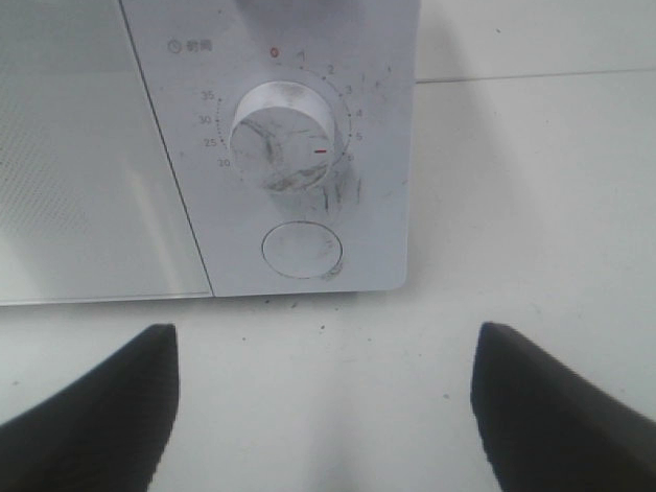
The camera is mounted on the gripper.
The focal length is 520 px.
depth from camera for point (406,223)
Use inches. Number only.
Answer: 8.8
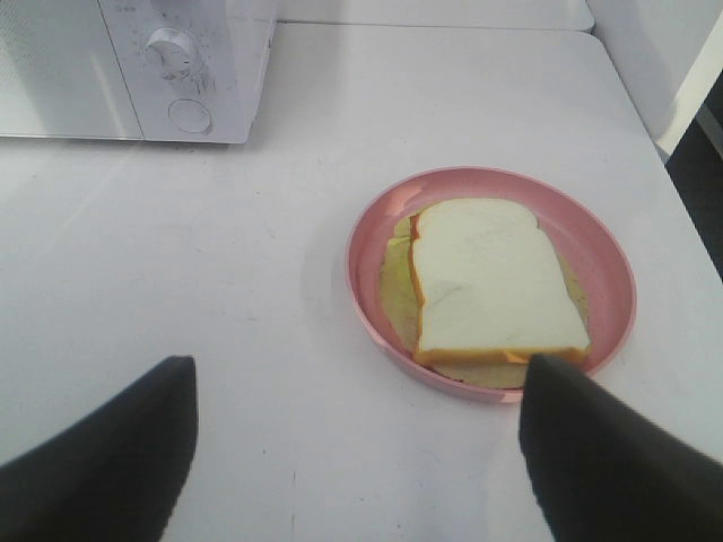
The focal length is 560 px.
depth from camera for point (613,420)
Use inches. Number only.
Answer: 3.5
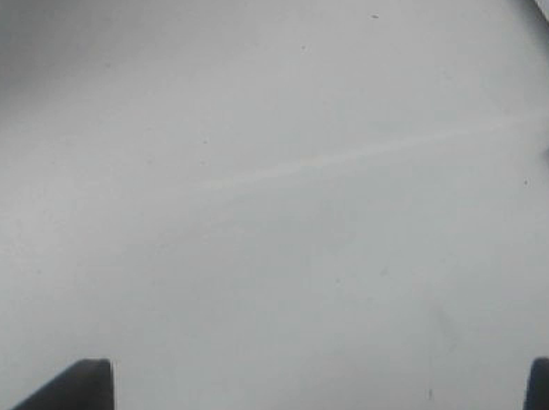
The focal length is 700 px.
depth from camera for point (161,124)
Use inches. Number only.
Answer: 12.0
